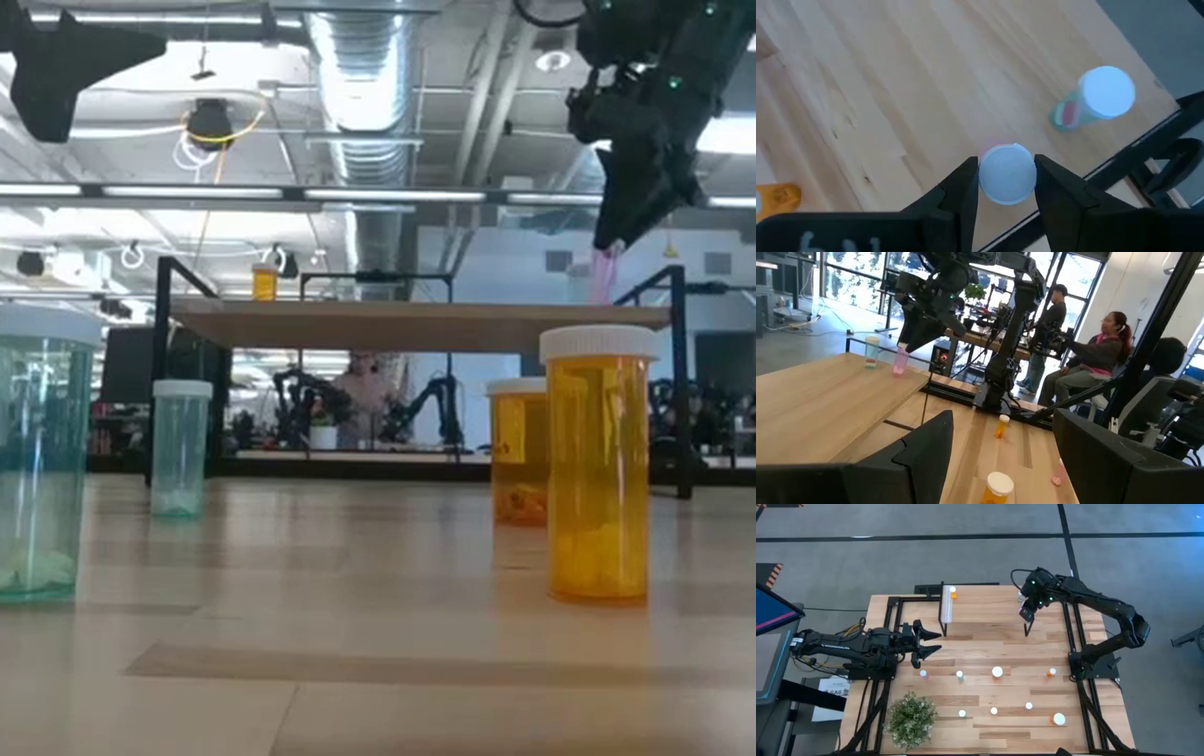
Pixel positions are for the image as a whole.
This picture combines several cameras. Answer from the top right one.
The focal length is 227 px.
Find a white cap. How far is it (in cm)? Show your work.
Position in the image: (1006, 173)
Opposite edges: (1004, 145), (1011, 204)
Size in the image = sqrt((1011 - 1004)**2 + (204 - 145)**2) = 59 px
Physical size ~ 2.6 cm
Distance = focal length * physical size / size in the image = 227 * 2.6 / 59 = 10.0 cm
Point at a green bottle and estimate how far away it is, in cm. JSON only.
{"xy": [1093, 98], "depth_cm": 11.1}
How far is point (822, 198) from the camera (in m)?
0.299
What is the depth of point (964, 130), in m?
0.168
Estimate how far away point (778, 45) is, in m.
0.332
